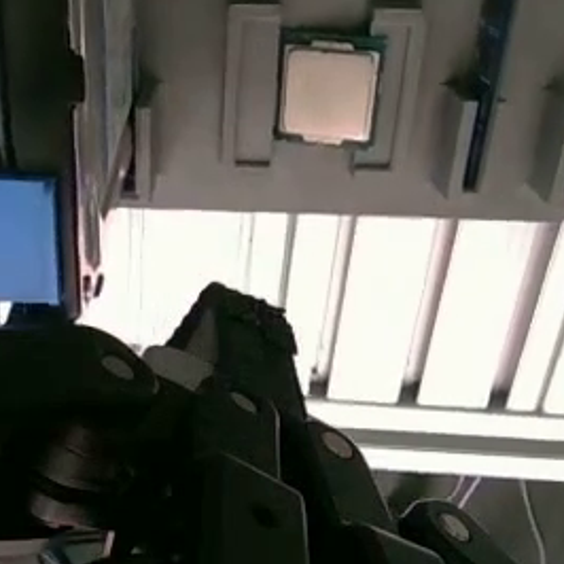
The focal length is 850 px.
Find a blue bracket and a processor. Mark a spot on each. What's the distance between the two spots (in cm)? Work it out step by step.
Blue bracket: at (9, 236), depth ~ 16.6 cm
Processor: at (331, 92), depth ~ 28.6 cm
Difference in the image plane ~ 11.1 cm
Depth difference = 28.6 - 16.6 = 12.0 cm
Straight-line distance = sqrt(difference in the image plane**2 + depth difference**2) = sqrt(11.1**2 + 12.0**2) = 16.3 cm
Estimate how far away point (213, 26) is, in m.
0.283
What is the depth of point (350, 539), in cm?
10.3
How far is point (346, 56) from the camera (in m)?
0.279
